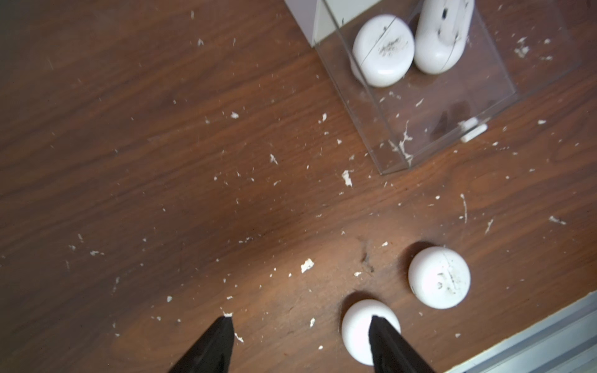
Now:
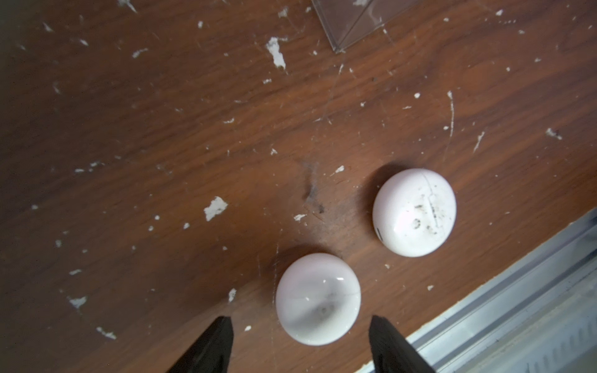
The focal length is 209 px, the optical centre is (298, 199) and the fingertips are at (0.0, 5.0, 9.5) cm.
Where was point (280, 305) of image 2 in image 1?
[344, 333]
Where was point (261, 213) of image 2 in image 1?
[334, 270]
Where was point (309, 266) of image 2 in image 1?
[364, 307]
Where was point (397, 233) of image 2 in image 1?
[425, 291]
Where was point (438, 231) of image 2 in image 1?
[456, 292]
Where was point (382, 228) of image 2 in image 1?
[415, 286]
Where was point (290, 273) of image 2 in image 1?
[351, 312]
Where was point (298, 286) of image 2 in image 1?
[357, 321]
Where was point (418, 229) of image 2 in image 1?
[441, 289]
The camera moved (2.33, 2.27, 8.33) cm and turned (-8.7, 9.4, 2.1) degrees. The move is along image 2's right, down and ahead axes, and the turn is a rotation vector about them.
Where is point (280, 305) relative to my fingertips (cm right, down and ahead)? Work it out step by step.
Same point in image 1: (344, 333)
Lens distortion: small
Without the rotation = (344, 333) rotated by (8.7, -9.4, -2.1) degrees = (311, 289)
Shift in x = 311 − 280 = 31 px
Pixels from centre = 311 − 298 = 13 px
Depth = (focal length × move right − pixels from centre × move ahead) / shift = (209 × 2.33 − 13 × 8.33) / 31 = (486.97 − 108.29) / 31 = 378.68 / 31 = 12.2 cm
Right of the camera ≈ -1.1 cm
Down from the camera ≈ 5.7 cm
Offset = (right, down, depth) − fingertips = (-1.1, 5.7, 12.2) − (0.0, 5.0, 9.5) = (-1.1, 0.7, 2.7) cm
Would the fingertips close on that exact spot? no
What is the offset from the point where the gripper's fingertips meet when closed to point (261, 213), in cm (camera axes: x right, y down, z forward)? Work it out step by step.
Same point in image 1: (334, 270)
Lens distortion: small
Without the rotation = (334, 270) rotated by (8.7, -9.4, -2.1) degrees = (300, 235)
Shift in x = 300 − 261 = 39 px
Pixels from centre = 300 − 298 = 2 px
Depth = (focal length × move right − pixels from centre × move ahead) / shift = (209 × 2.33 − 2 × 8.33) / 39 = (486.97 − 16.66) / 39 = 470.31 / 39 = 12.1 cm
Right of the camera = (x − centre x) × depth / focal length = (261 − 298) × 12.1 / 209 = -2.1 cm
Down from the camera = (y − centre y) × depth / focal length = (213 − 199) × 12.1 / 209 = 0.8 cm
Offset = (right, down, depth) − fingertips = (-2.1, 0.8, 12.1) − (0.0, 5.0, 9.5) = (-2.1, -4.2, 2.6) cm
Would the fingertips close on that exact spot? no
